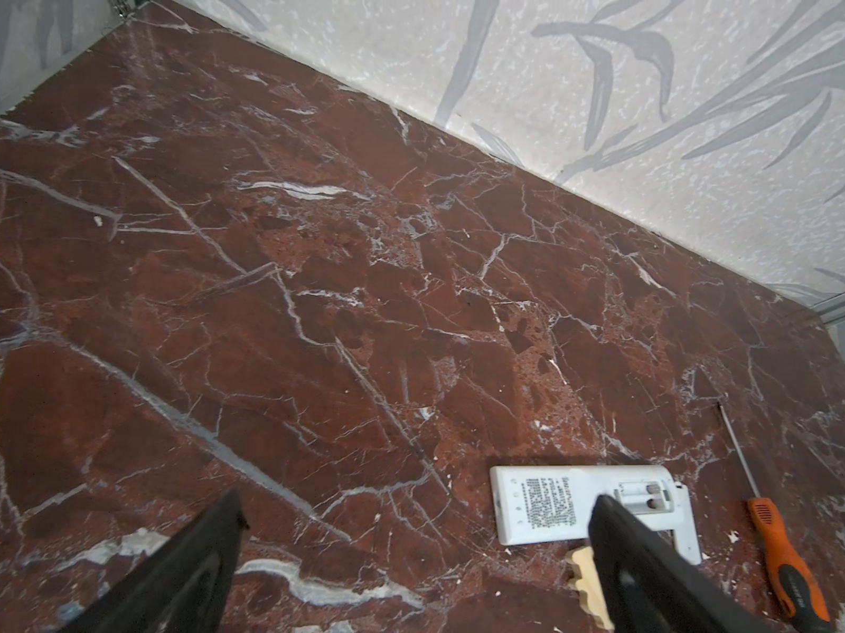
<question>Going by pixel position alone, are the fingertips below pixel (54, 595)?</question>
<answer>No.</answer>
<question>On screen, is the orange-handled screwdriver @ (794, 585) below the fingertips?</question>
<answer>Yes.</answer>
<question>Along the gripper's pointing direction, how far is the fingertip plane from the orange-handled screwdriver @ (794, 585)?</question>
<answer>4.6 inches.</answer>
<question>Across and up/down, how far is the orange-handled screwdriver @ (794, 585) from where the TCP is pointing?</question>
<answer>Right by 13.4 inches; down by 10.0 inches.</answer>
